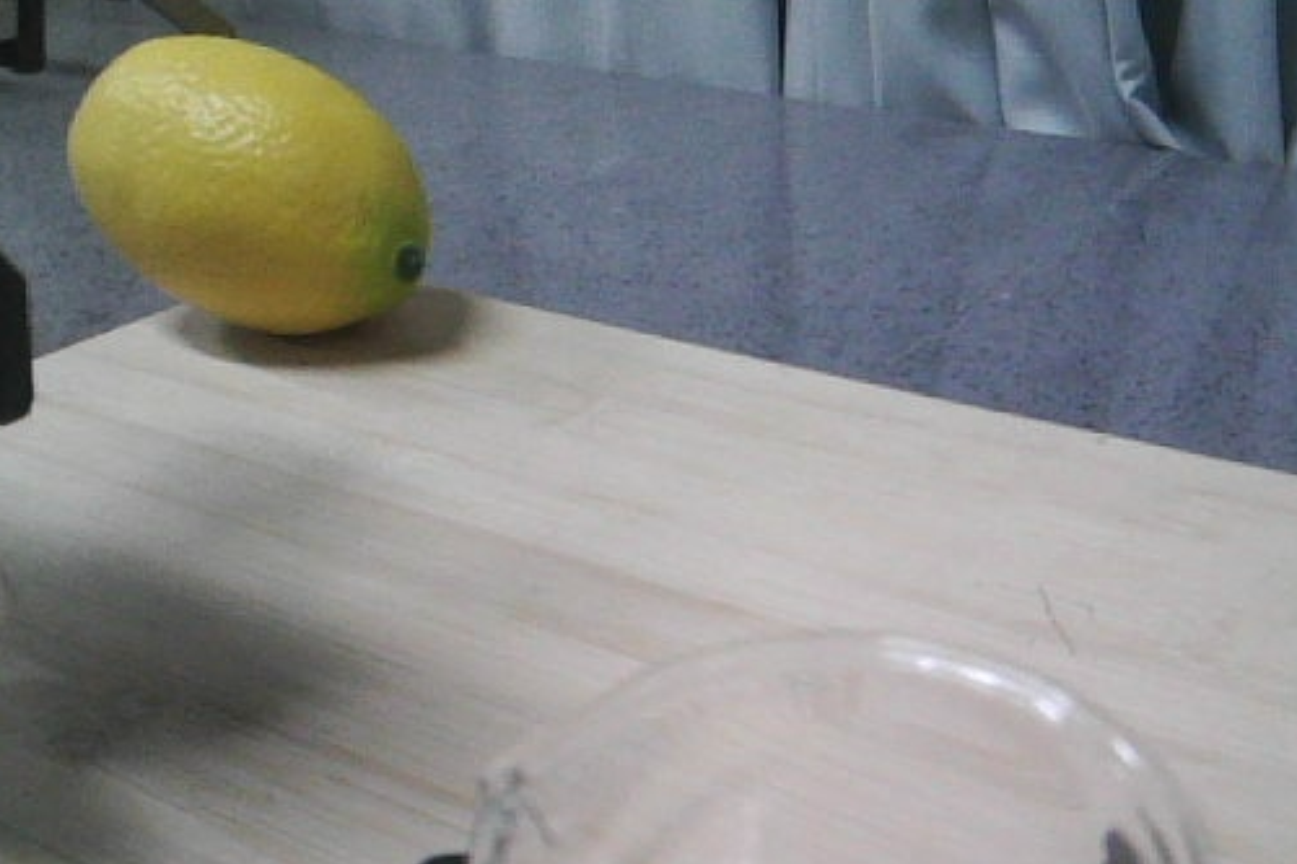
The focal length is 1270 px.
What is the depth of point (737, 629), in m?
0.206
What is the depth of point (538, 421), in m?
0.275
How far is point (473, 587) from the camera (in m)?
0.218
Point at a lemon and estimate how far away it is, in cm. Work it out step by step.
Pixel: (255, 190)
Opposite edges: (199, 304), (304, 64)
Span in the image = √((304 − 199)² + (304 − 64)²) = 262 px
True span ≈ 6.0 cm
Depth = focal length × true span / span in the image = 1270 × 6.0 / 262 = 29.1 cm
